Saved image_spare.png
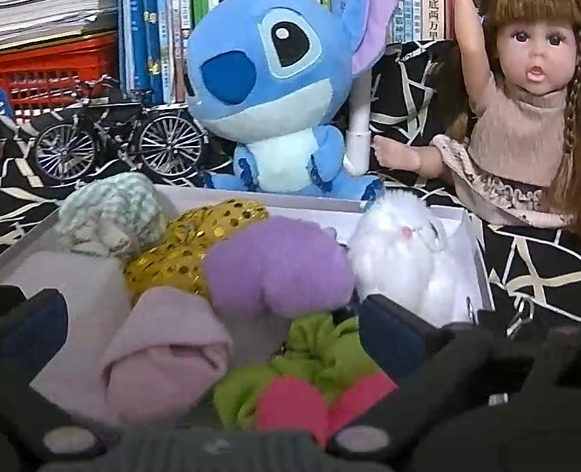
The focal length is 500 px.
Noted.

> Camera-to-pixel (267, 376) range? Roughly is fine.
I'd estimate 213 mm.
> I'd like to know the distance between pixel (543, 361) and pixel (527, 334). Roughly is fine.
Close to 231 mm.
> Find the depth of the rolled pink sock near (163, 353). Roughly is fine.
About 212 mm from the camera.
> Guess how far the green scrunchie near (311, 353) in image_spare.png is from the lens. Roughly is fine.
That's 244 mm.
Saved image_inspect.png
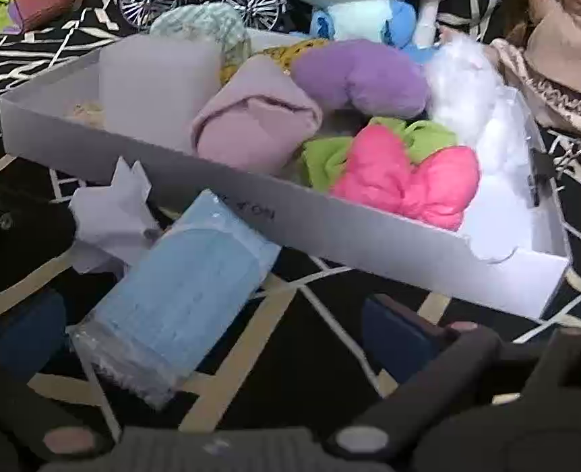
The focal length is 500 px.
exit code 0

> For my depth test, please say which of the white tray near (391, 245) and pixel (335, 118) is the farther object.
Pixel (335, 118) sits farther back.
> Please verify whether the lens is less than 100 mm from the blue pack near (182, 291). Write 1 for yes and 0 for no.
0
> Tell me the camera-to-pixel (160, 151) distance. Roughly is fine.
222 mm.
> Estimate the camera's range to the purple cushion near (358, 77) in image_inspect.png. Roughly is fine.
The camera is 268 mm from the purple cushion near (358, 77) in image_inspect.png.
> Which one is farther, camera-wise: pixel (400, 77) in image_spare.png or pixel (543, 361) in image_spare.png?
Pixel (400, 77) in image_spare.png is more distant.
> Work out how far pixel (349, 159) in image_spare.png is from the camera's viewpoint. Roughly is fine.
The depth is 484 mm.
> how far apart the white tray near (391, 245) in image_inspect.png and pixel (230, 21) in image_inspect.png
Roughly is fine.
The distance is about 233 mm.
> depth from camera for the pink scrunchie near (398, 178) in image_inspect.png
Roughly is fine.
Looks like 204 mm.
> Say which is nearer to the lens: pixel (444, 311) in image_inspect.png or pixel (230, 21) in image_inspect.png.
Pixel (444, 311) in image_inspect.png is the nearer one.
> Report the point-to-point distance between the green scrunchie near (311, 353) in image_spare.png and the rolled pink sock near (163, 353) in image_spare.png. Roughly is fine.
Best guess: 73 mm.
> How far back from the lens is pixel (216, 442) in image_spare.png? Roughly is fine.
Somewhere near 64 mm.
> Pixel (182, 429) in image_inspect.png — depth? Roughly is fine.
About 152 mm from the camera.
